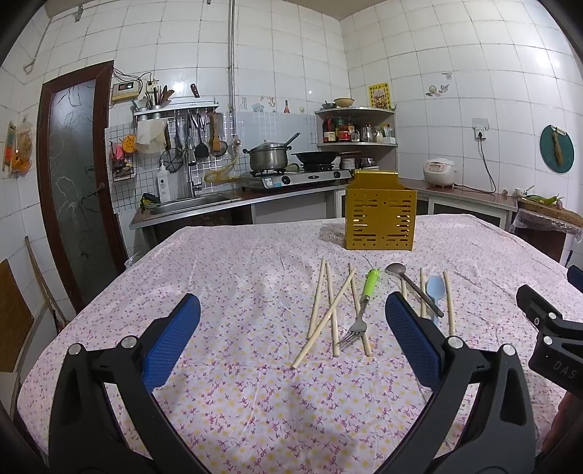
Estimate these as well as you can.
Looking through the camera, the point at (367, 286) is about thirty-two centimetres away.
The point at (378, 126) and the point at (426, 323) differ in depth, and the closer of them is the point at (426, 323).
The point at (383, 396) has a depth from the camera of fifteen centimetres.
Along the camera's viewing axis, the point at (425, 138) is one hundred fifty-eight centimetres out.
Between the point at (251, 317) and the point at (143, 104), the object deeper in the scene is the point at (143, 104).
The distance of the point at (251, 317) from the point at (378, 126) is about two hundred fourteen centimetres.
